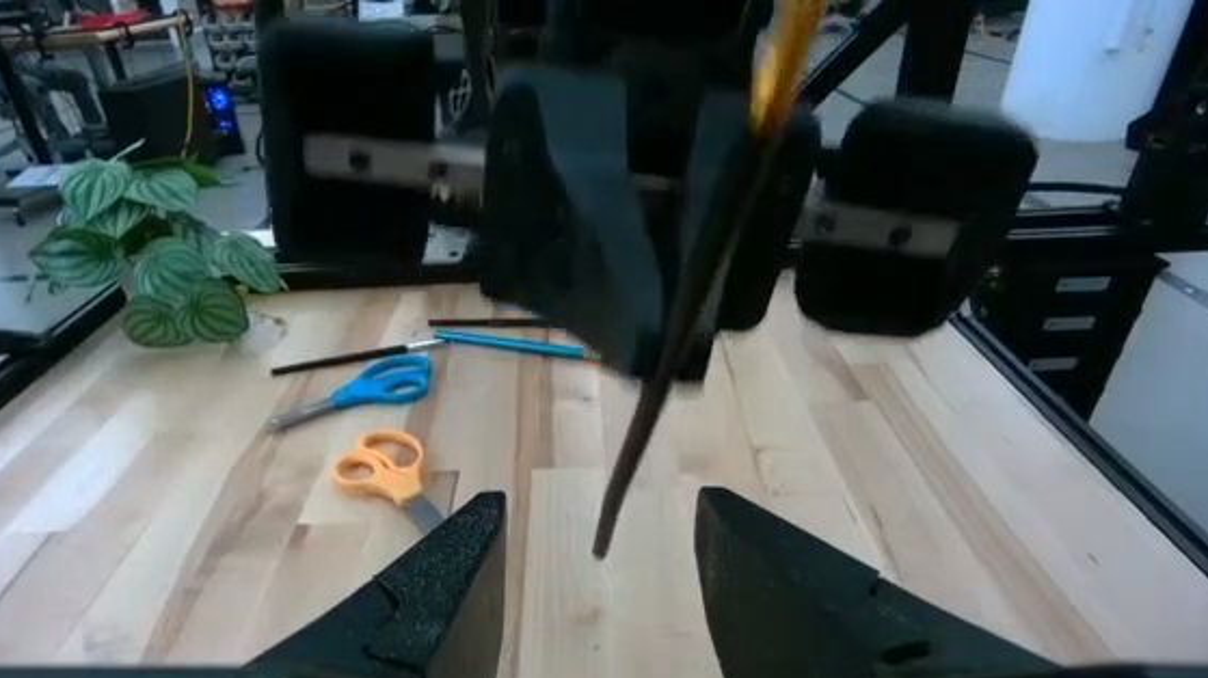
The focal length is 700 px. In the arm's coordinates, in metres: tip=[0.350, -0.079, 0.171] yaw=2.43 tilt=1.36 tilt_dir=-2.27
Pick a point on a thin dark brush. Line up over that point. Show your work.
Thin dark brush: pixel (673, 355)
Where the gripper would land: below the image
Error right in the image: about 0.012 m
Error up in the image: about 0.015 m
Image right, in the arm's axes = (cos(yaw), sin(yaw)) = (cos(2.43), sin(2.43)) = (-0.757, 0.653)
Image up, in the arm's axes = (-sin(yaw), cos(yaw)) = (-0.653, -0.757)
Move = error right * image right + error up * image up = 0.012 * (-0.757, 0.653) + 0.015 * (-0.653, -0.757) = (-0.019, -0.004) m
Goal = tip + move = (0.350, -0.079) + (-0.019, -0.004) = (0.331, -0.083) m
Distance to move = sqrt((-0.019)^2 + (-0.004)^2) = 0.019 m
Lined up already (within 0.02 m)? 0.019 < 0.02, so yes
